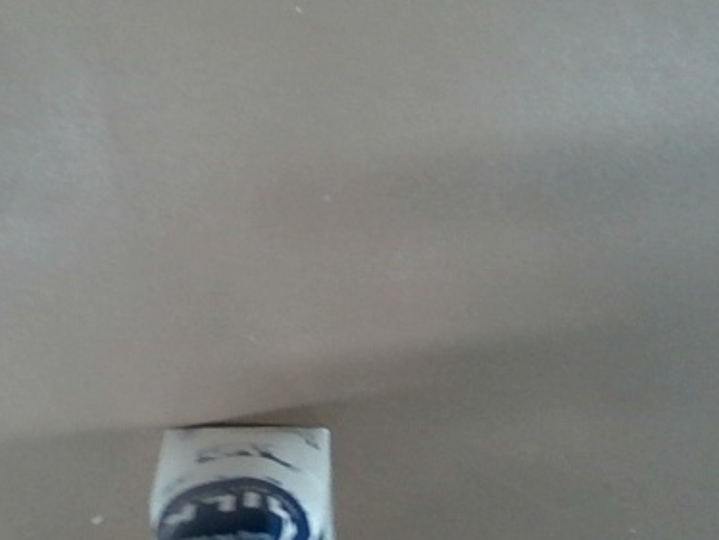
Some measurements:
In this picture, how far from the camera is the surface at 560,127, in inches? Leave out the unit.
13.3
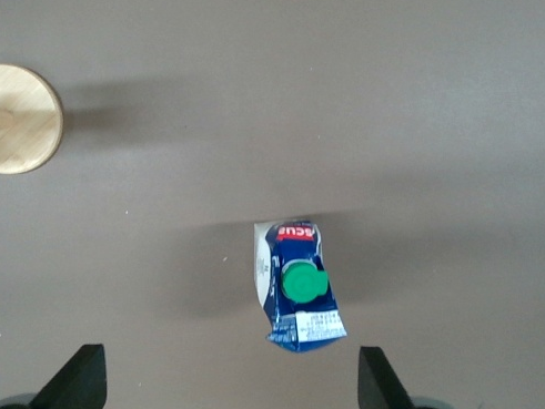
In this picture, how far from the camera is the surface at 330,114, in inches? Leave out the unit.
20.1
